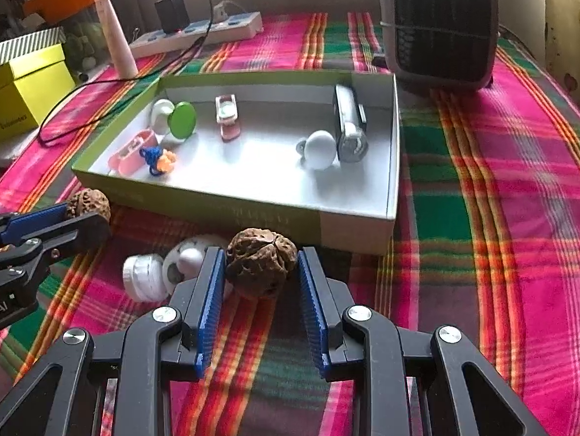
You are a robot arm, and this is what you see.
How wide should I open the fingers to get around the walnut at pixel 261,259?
1.0 inches.
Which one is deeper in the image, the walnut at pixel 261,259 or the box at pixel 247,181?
The box.
